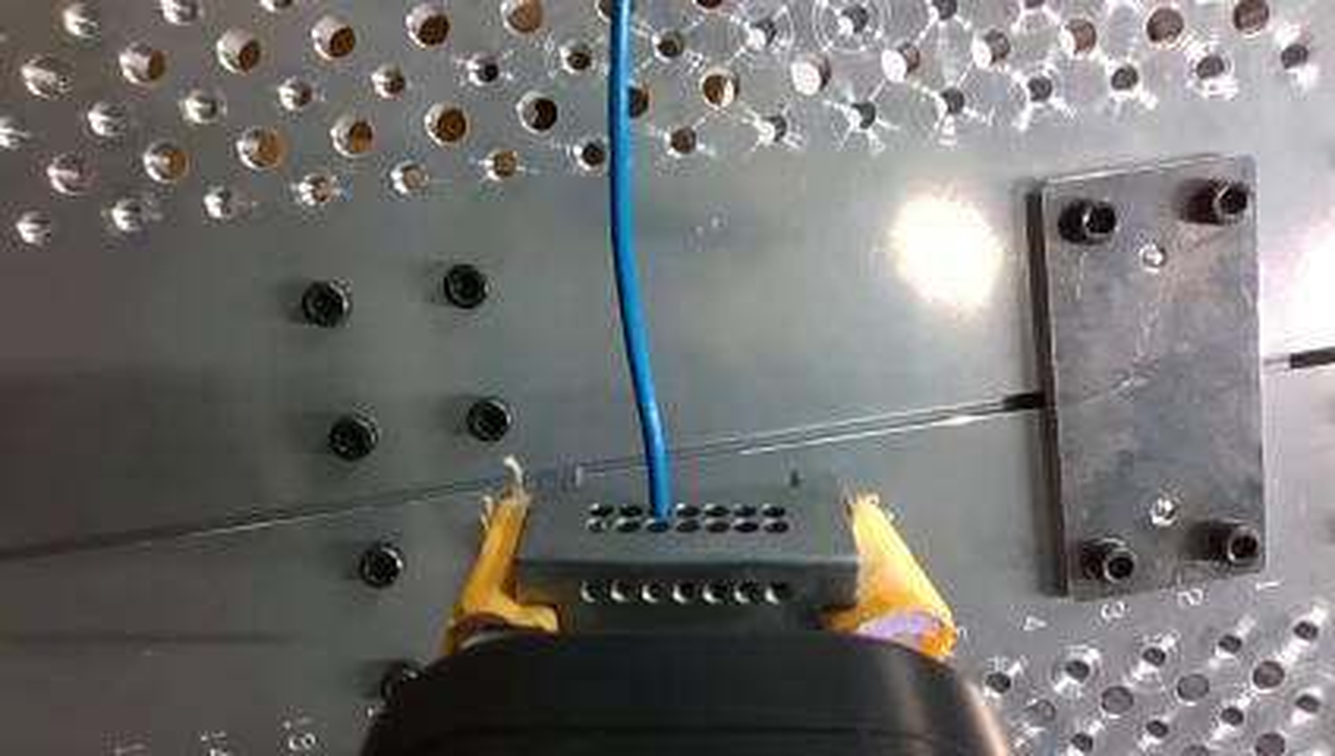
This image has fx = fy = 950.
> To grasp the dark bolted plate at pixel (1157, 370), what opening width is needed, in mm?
Around 51 millimeters across.
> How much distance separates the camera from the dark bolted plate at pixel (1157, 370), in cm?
The depth is 22 centimeters.
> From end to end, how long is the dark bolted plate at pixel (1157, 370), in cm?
It's about 10 centimeters long.
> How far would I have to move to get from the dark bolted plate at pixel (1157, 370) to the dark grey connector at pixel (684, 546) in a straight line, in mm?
Somewhere around 156 millimeters.
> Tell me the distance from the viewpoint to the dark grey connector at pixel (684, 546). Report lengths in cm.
Estimated at 11 centimeters.
